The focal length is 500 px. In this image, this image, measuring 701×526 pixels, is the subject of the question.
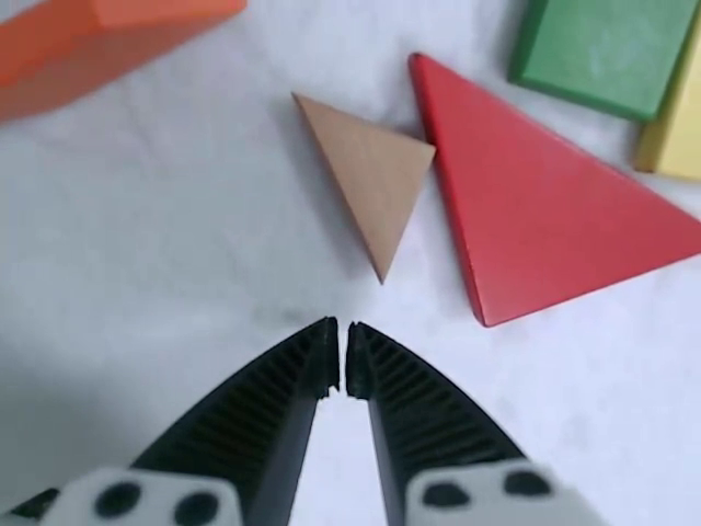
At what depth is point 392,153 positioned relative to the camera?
112 millimetres

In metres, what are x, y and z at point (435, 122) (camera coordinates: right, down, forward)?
(0.021, -0.031, 0.115)

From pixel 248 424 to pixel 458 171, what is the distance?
73 millimetres

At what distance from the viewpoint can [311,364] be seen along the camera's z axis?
0.364ft

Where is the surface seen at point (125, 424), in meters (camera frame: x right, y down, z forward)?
(-0.058, 0.045, 0.132)

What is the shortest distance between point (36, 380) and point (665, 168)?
0.530ft

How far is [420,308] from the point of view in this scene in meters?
0.135

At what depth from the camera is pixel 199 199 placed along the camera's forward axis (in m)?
0.119

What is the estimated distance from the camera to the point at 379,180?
0.372 feet

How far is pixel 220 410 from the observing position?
0.095 meters

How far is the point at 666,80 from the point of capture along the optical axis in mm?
113

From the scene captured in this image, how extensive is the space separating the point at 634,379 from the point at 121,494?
0.142 meters

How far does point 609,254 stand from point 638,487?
89 mm

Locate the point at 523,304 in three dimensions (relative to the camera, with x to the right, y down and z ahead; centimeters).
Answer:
(4.6, 1.2, 12.8)

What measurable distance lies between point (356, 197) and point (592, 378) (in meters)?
0.093

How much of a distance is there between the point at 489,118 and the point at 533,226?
0.094 ft

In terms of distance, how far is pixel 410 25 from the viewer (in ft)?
0.377

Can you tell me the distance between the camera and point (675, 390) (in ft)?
0.499
